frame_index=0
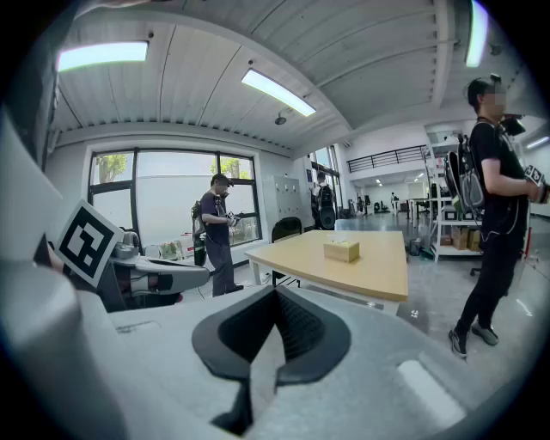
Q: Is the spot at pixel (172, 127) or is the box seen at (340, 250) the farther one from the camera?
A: the spot at pixel (172, 127)
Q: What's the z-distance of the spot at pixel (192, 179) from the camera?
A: 2.17 m
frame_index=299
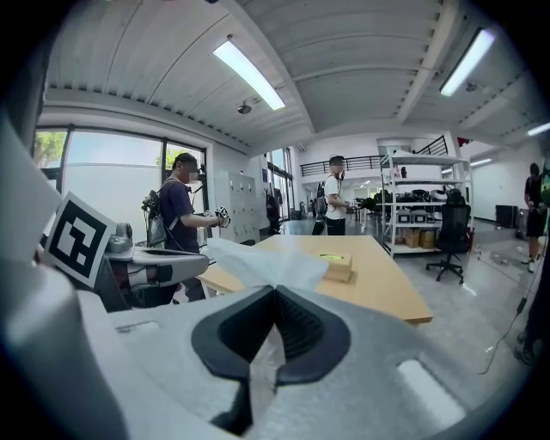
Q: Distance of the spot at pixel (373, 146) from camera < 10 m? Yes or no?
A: yes
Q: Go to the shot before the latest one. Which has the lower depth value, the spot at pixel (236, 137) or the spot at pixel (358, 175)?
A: the spot at pixel (236, 137)
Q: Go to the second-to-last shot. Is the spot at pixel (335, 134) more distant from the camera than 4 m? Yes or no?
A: no
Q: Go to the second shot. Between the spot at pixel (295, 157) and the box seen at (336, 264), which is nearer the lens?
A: the box seen at (336, 264)
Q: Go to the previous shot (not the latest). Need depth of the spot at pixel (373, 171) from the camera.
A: 3.91 m
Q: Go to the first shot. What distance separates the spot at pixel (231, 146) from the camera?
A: 2.38 m
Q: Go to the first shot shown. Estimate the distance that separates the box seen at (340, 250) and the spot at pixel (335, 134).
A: 3.03 m
